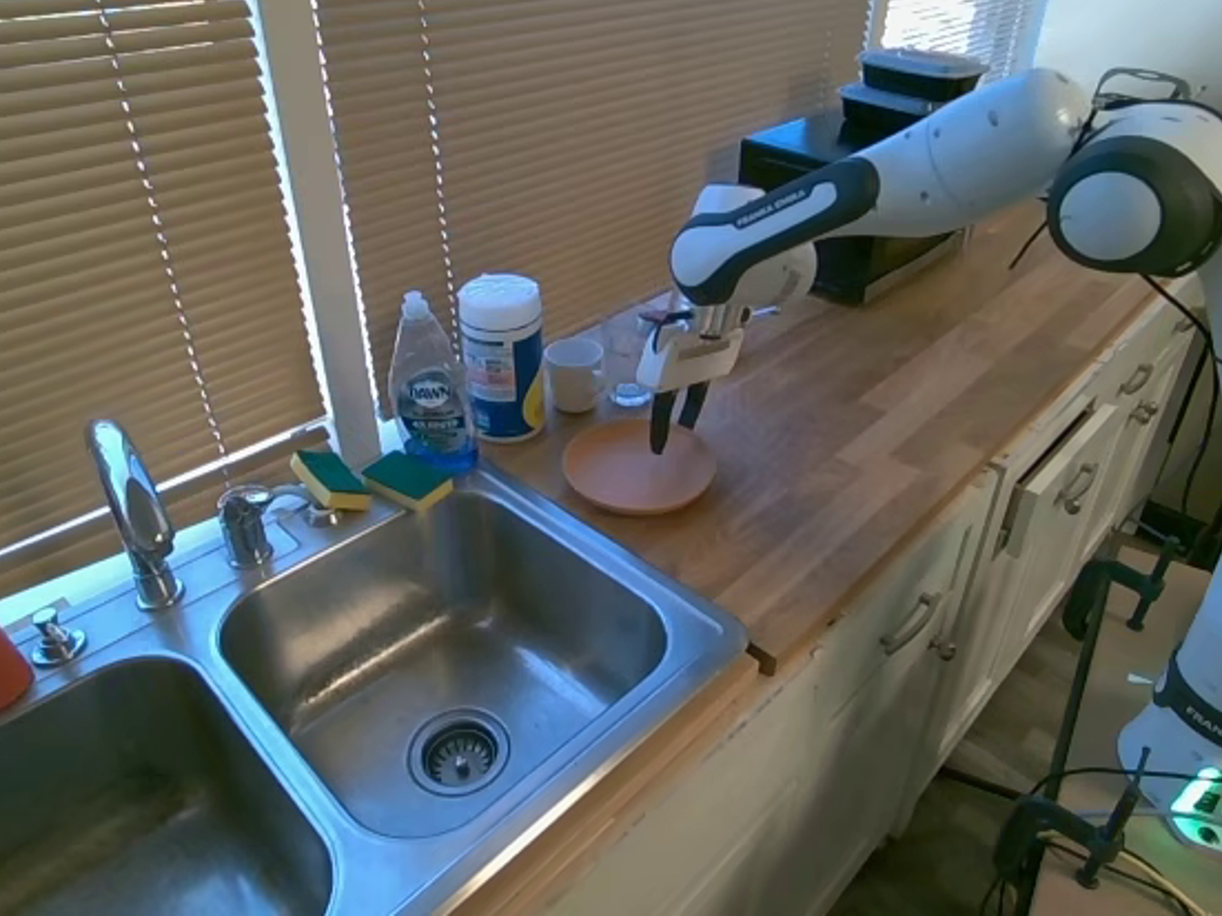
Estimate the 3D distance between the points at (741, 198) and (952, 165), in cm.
28.9
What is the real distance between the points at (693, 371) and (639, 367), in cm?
8.6
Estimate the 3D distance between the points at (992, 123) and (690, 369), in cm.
46.3
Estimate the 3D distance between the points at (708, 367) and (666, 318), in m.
0.131
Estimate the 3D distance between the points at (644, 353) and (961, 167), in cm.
41.5
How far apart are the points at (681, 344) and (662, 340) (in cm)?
3.1
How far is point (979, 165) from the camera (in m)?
0.774
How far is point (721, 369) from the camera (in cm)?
119.0
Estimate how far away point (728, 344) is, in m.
1.187
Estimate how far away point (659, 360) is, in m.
1.059
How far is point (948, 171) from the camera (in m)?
0.793
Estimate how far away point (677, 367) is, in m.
1.087
